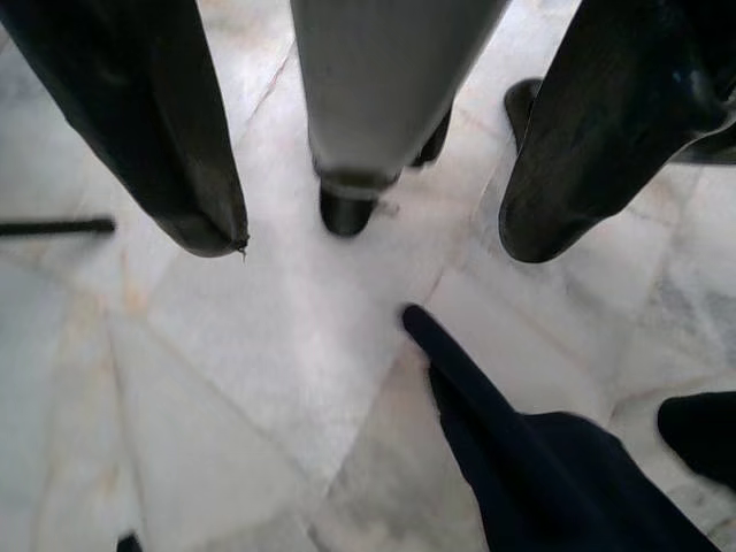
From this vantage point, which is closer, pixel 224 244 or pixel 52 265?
pixel 224 244

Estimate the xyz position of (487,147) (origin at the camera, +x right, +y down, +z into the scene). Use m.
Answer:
(0.166, -0.179, 0.613)

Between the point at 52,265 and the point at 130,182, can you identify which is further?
the point at 52,265

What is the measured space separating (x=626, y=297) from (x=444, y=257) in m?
0.260

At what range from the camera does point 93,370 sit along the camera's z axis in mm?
576

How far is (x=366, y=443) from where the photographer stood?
58.7 centimetres

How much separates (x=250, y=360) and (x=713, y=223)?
666mm

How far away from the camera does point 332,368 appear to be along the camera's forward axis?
589mm

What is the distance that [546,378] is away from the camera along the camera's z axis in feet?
1.981

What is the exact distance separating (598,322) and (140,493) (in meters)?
0.638

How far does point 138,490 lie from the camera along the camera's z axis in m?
0.570

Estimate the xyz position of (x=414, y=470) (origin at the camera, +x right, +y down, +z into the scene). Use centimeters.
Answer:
(6.5, 24.8, 58.9)

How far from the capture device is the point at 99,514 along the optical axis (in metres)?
0.566

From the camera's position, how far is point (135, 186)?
7.8 cm

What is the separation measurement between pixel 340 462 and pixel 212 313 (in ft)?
0.834

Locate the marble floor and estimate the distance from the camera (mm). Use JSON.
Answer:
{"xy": [229, 381], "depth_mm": 583}

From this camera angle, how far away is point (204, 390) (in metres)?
0.581
